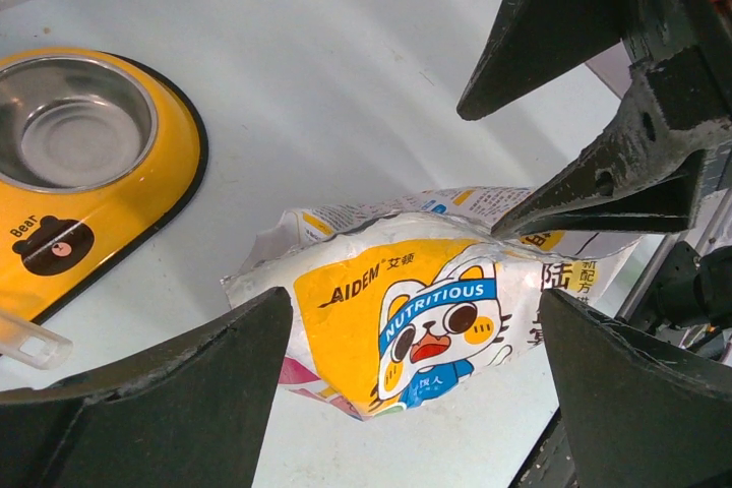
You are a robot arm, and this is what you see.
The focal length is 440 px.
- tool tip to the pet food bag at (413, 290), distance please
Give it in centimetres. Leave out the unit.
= 11.0
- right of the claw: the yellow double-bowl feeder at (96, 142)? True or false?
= false
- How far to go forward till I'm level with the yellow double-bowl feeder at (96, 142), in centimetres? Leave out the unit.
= 26.4
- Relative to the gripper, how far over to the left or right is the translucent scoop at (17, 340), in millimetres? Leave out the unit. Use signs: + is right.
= -277
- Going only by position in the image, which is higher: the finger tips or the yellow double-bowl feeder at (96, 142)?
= the yellow double-bowl feeder at (96, 142)
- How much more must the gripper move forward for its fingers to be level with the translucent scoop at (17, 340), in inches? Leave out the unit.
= 2.4
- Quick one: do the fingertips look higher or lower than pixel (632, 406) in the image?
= higher
